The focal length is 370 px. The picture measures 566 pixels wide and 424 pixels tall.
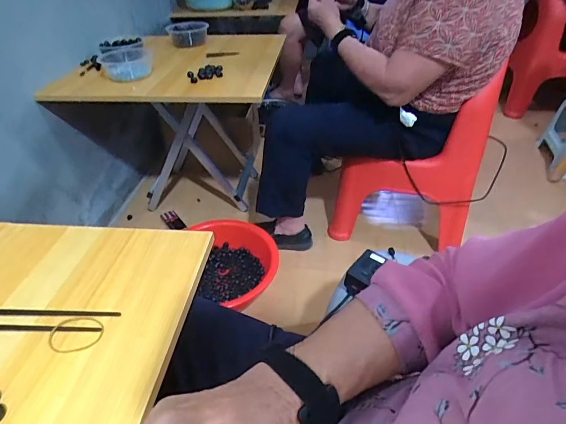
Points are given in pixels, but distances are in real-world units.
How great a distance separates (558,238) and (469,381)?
0.114m

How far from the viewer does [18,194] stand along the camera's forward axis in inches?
37.14

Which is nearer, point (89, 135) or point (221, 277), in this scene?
point (221, 277)

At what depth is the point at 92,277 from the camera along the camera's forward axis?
0.438 m

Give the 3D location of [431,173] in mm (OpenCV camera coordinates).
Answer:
(434, -111, 1085)

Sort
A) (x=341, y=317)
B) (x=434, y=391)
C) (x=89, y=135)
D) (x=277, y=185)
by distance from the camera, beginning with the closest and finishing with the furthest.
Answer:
(x=434, y=391) → (x=341, y=317) → (x=277, y=185) → (x=89, y=135)

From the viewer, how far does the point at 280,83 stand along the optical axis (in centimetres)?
215.6

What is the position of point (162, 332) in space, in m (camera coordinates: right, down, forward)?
(-0.128, 0.128, 0.394)

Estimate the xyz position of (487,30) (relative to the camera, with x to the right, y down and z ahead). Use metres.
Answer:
(0.413, -0.368, 0.751)

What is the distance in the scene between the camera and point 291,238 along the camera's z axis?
3.924 ft

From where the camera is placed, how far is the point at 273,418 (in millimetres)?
247

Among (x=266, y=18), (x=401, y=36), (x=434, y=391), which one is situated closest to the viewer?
(x=434, y=391)

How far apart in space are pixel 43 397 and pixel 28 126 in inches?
33.96

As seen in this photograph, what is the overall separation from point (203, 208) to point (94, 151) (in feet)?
1.384

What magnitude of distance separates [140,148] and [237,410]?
1.484 metres

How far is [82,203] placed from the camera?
119.0 centimetres

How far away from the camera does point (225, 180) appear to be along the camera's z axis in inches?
51.93

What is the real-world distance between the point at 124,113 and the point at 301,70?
121.0 cm

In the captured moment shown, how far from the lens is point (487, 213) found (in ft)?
4.697

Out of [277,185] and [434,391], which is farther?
[277,185]

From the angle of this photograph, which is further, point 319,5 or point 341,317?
point 319,5

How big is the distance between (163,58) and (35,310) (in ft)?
3.174

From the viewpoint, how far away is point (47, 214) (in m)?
1.043
